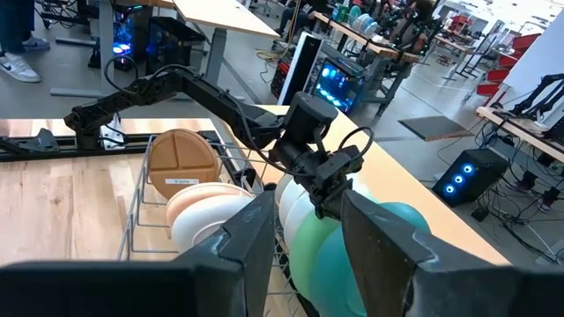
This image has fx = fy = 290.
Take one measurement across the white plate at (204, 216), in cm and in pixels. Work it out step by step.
True size ≈ 13.8 cm
Opposite edges: (173, 239), (234, 195)
Size in the image = √((234 - 173)² + (239 - 195)²) = 75 px
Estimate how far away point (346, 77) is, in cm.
285.8
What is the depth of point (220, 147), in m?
0.963
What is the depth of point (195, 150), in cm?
63.5
